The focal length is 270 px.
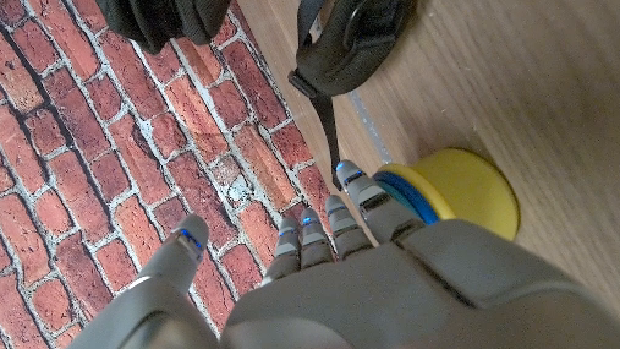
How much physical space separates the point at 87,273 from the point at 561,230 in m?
0.665

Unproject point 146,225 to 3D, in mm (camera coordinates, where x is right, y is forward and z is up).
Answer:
(-329, 501, -94)

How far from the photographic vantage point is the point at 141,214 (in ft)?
1.648

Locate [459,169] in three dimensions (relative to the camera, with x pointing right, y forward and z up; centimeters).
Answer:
(8.9, 18.0, 0.2)

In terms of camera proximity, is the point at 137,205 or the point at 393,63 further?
the point at 137,205

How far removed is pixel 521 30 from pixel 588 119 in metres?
0.043

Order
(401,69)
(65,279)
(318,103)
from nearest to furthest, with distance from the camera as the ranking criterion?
(401,69)
(318,103)
(65,279)

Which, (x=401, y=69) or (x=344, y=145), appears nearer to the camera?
(x=401, y=69)

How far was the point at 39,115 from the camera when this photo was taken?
0.506 m

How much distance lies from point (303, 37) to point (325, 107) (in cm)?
10.4

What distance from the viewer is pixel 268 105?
57.3 centimetres

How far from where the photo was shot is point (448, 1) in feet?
0.524

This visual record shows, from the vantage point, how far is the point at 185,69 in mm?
556

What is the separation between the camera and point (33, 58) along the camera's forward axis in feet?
1.679

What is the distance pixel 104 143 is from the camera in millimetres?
518

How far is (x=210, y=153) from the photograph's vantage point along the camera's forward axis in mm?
539

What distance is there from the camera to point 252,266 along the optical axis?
515 mm

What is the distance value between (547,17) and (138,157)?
0.596 m

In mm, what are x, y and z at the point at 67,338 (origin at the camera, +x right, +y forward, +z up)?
(-463, 443, -287)

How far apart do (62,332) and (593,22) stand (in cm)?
73.6

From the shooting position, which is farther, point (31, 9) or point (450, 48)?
point (31, 9)

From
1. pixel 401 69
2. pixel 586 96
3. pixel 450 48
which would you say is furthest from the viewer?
pixel 401 69
